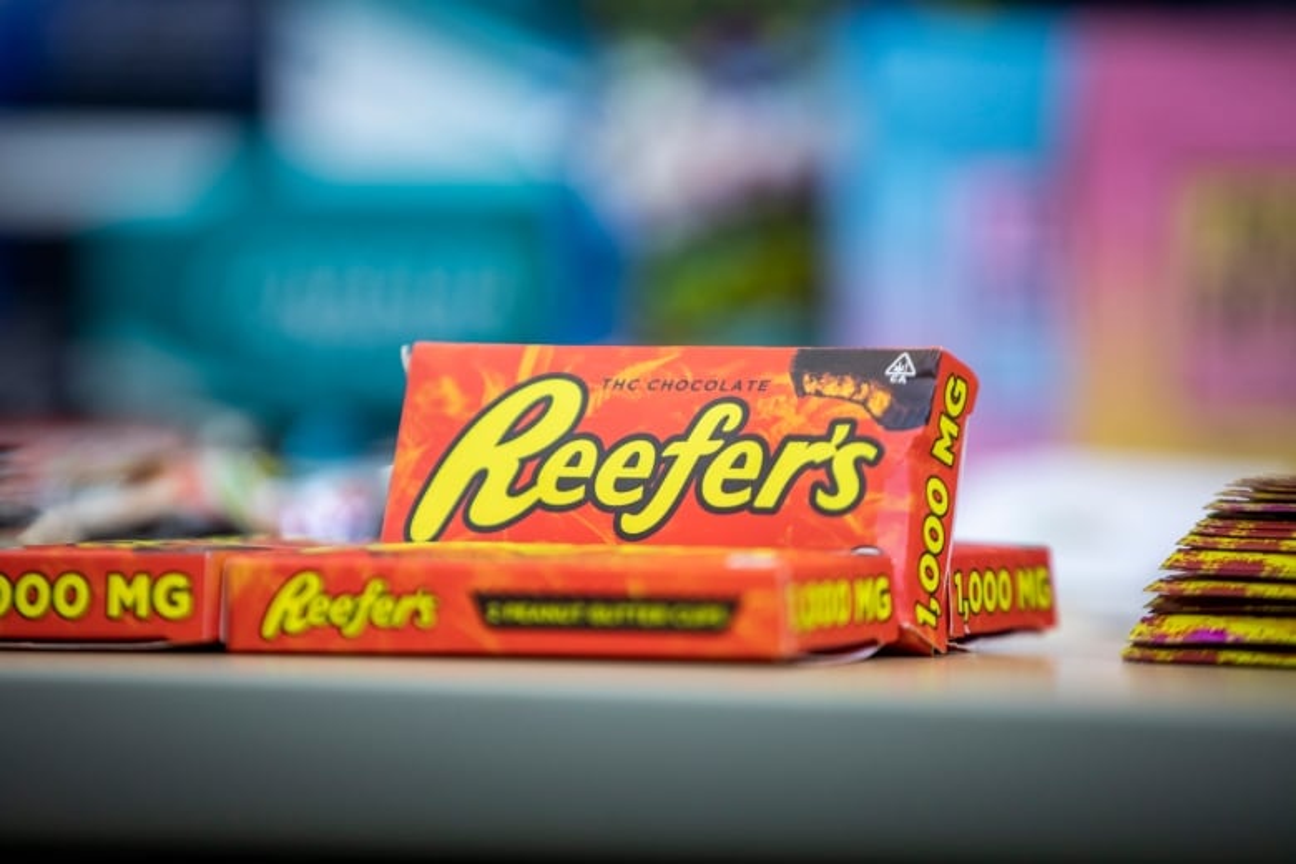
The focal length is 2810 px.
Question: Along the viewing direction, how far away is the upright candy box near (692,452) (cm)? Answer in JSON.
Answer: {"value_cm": 64}

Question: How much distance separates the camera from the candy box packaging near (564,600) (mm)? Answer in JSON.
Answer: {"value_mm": 576}

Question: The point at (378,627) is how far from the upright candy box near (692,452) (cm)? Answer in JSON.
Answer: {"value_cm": 9}

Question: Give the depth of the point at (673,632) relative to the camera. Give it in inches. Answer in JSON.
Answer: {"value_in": 22}

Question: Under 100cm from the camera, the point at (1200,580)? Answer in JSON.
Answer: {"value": true}

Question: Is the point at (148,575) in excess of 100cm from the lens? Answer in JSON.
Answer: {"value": false}

